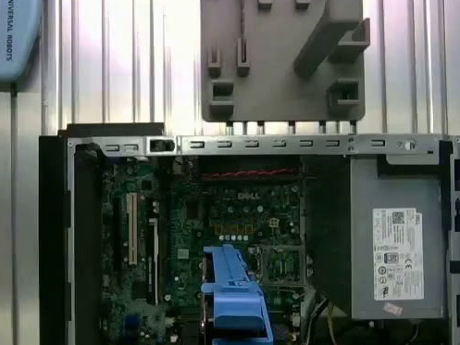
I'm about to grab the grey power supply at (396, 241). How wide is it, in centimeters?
approximately 13.9 centimeters
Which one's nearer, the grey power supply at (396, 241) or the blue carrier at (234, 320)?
the blue carrier
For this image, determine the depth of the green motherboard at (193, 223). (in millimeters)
approximately 452 millimeters
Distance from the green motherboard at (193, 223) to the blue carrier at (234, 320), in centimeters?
approximately 32.4 centimeters
